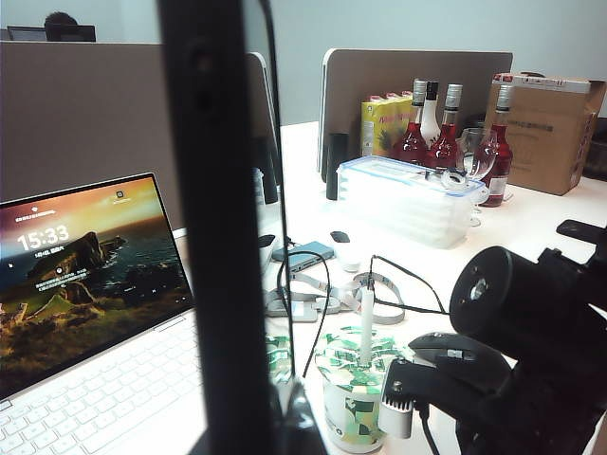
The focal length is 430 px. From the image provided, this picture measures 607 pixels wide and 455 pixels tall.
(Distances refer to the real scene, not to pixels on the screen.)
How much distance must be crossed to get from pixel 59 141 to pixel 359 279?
0.485m

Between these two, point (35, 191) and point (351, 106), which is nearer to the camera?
point (35, 191)

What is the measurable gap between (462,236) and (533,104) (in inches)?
20.38

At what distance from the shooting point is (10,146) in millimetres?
570

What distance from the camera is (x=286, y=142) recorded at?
1.630 metres

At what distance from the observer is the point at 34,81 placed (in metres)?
0.570

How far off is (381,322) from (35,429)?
0.413 meters

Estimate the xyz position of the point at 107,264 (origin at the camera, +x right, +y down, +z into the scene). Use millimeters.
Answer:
(-249, 44, 528)

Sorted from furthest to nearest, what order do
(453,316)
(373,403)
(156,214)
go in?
(156,214) → (373,403) → (453,316)

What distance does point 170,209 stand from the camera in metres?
0.778

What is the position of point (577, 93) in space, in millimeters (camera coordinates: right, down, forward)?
(660, -337, 1075)

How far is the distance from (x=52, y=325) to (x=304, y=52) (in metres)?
2.519

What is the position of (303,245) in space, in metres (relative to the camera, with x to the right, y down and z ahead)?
(-0.014, 0.032, 0.786)

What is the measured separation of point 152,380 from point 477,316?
36.8 centimetres

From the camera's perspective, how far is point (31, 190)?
60.4 cm

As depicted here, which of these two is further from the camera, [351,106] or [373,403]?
[351,106]

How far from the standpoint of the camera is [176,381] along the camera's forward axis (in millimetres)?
478

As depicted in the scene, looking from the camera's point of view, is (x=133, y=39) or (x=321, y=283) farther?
(x=133, y=39)

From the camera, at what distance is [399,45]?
2285 mm

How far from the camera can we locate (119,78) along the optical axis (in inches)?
25.47

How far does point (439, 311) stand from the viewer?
63.4 cm

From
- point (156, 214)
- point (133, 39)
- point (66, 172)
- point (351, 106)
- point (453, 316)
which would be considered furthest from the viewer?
point (133, 39)

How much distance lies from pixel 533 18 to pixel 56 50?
1952 millimetres
